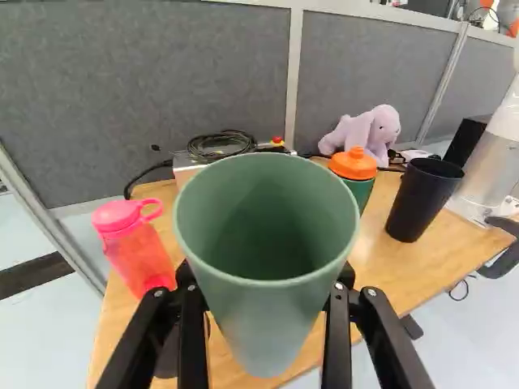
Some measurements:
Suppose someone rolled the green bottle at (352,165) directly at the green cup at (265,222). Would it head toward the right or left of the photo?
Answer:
left
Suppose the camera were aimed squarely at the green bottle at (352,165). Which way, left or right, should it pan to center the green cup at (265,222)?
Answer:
left
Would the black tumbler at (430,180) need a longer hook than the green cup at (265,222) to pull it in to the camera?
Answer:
yes
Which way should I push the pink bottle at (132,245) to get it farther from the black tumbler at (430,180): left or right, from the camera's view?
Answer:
left
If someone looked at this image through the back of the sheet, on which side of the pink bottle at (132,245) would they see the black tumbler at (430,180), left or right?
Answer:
left
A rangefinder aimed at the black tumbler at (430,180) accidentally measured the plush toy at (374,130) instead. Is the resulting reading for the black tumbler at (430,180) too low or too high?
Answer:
too high
